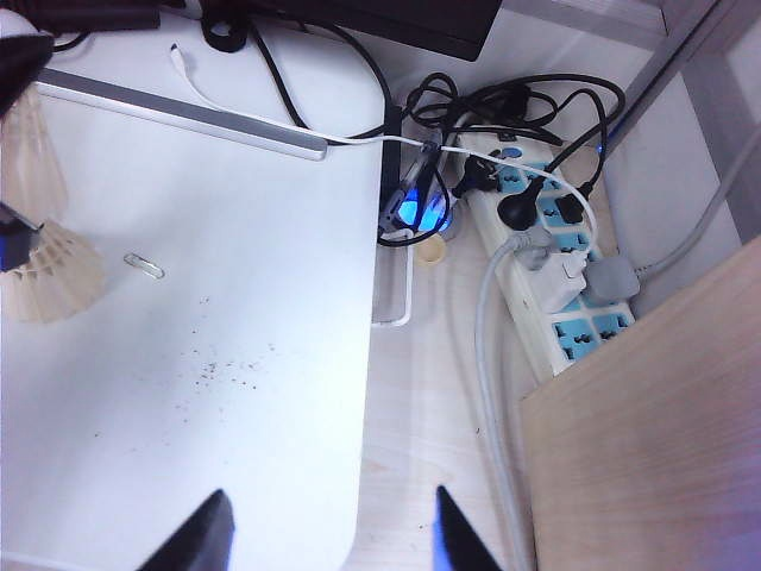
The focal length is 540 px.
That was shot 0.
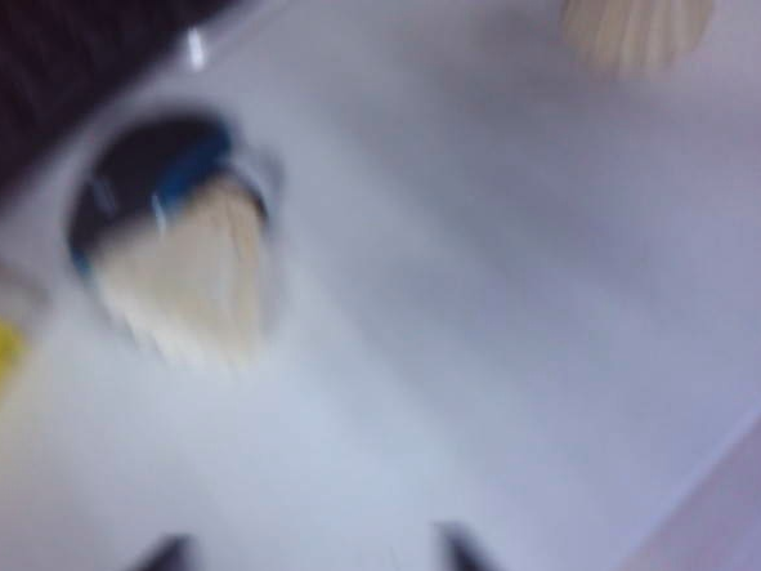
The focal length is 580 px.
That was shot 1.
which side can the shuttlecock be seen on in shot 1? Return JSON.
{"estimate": "right"}
